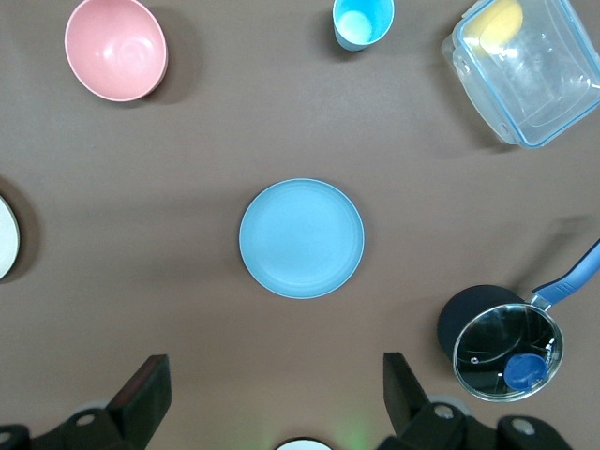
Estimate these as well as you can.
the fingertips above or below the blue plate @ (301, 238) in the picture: Below
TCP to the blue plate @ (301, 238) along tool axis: 0.436 meters
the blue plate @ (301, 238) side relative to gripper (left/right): Right
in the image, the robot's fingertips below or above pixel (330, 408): Above
